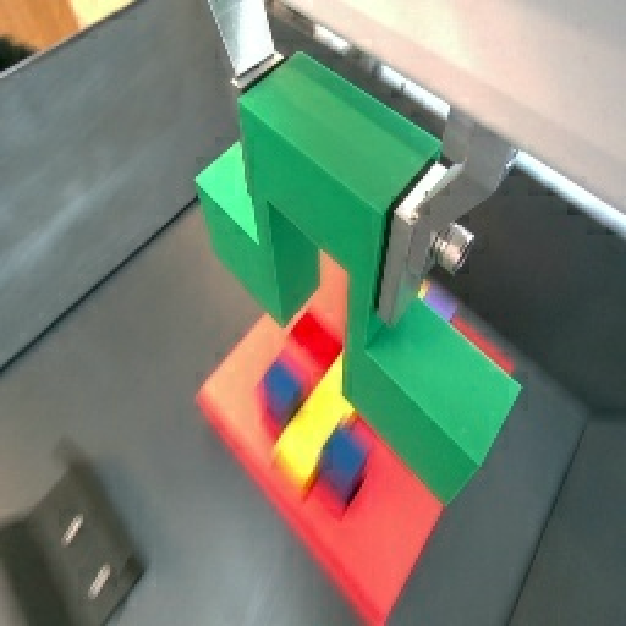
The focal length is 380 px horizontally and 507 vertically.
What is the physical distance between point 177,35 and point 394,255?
57.1cm

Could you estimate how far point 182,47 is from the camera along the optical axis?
0.557m

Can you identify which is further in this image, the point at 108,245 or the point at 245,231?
the point at 108,245

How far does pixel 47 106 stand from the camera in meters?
0.472

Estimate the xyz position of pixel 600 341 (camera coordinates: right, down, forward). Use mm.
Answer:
(293, 21, 377)

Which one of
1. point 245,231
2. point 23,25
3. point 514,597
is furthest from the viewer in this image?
point 23,25

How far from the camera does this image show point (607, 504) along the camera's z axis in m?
0.352

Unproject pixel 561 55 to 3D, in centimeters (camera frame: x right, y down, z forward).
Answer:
(3.9, -2.9, 5.7)

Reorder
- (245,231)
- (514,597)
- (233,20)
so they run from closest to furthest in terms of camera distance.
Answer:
(233,20), (245,231), (514,597)

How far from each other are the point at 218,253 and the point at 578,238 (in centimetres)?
32.5

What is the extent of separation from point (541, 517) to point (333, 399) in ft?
0.777

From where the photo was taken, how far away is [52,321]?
48.0 cm

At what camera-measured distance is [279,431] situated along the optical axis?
1.180 ft

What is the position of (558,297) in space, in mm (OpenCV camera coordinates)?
(259, -12, 387)

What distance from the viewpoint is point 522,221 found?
14.80 inches

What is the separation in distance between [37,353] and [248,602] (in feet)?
1.121

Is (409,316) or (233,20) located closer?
(233,20)

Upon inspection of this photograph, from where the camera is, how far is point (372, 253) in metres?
0.113

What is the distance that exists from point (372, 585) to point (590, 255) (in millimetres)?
293

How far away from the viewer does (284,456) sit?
33.1 cm

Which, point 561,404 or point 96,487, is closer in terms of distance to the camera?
point 96,487

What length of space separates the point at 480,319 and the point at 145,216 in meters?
0.461

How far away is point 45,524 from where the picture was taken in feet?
1.239
